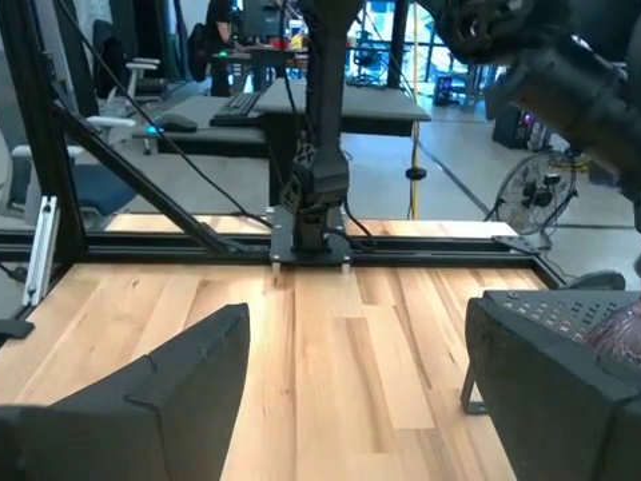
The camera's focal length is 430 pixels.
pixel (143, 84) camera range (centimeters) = 421.5
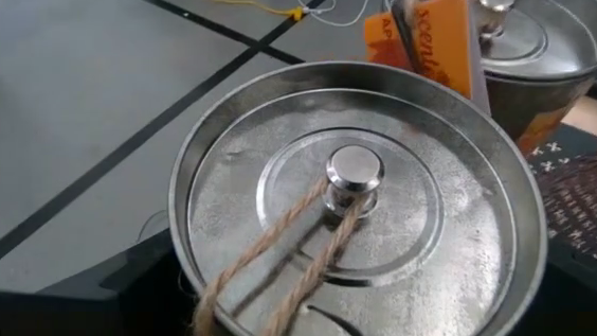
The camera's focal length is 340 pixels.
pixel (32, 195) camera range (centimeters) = 139.5
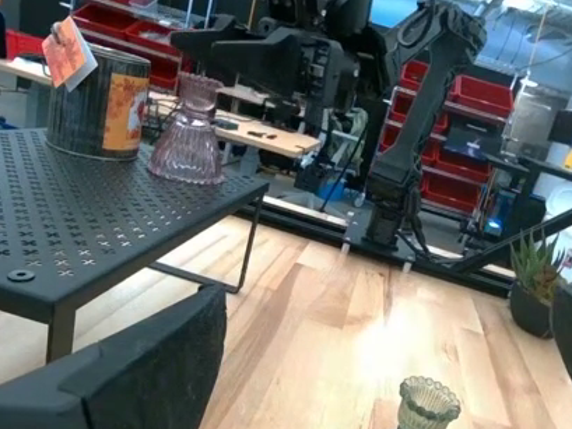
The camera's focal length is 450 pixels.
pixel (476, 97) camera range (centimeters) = 368.0
